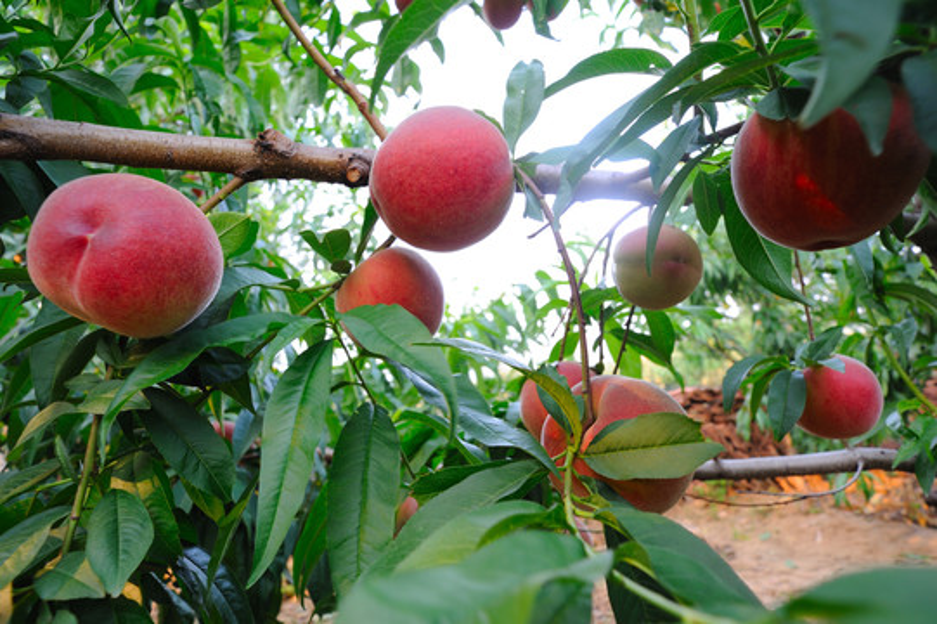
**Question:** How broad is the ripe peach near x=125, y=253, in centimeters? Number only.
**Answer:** 8.7

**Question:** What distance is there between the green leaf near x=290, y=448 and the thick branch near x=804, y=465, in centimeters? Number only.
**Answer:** 50.8

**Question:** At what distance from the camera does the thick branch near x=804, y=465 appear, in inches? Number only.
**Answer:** 26.5

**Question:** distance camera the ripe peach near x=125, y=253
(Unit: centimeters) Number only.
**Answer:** 35.5

